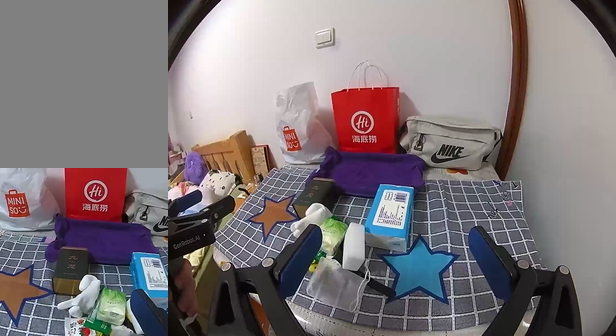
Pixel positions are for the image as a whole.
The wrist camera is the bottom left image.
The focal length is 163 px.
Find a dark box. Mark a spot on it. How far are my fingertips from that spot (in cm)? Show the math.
Where the fingertips would meet: pixel (62, 286), depth ≈ 13.1 cm
Dark box: pixel (71, 269), depth ≈ 37.4 cm
Ahead = object depth − fingertip depth = 37.4 − 13.1 = 24.3 cm
Right of the fingertips ≈ 1.9 cm
Down from the fingertips ≈ 2.4 cm
Distance = √(ahead² + right² + down²) = √(24.3² + 1.9² + 2.4²) = 24.5 cm
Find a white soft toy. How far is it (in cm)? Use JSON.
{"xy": [85, 294], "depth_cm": 31.3}
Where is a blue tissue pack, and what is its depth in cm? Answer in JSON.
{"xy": [151, 276], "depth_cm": 35.1}
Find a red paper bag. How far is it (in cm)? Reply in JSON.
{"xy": [96, 187], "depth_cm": 55.4}
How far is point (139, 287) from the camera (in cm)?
33.4
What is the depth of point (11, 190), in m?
0.510
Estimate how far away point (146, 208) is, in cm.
57.0
